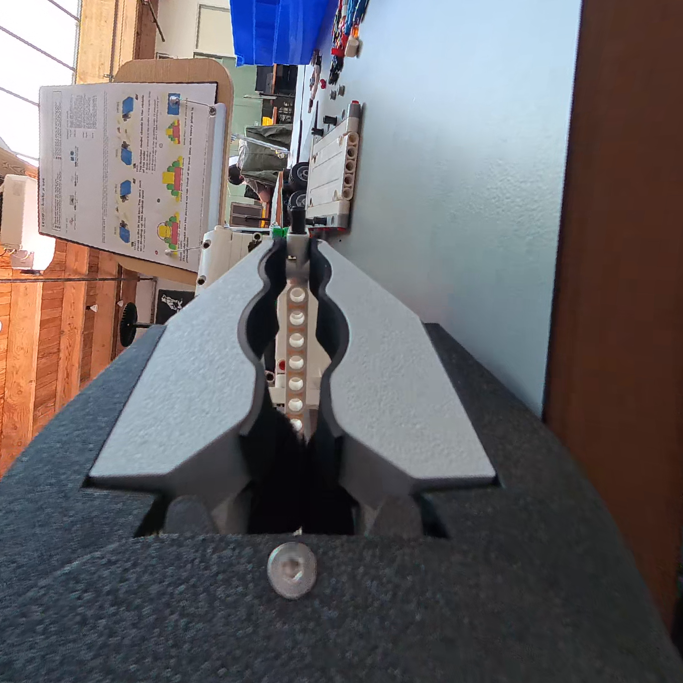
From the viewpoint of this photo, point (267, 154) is 309 centimetres away.
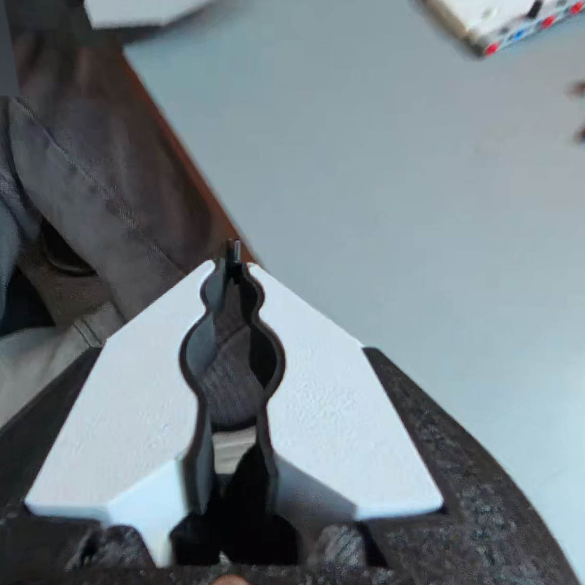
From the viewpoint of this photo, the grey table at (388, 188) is 22 centimetres away.
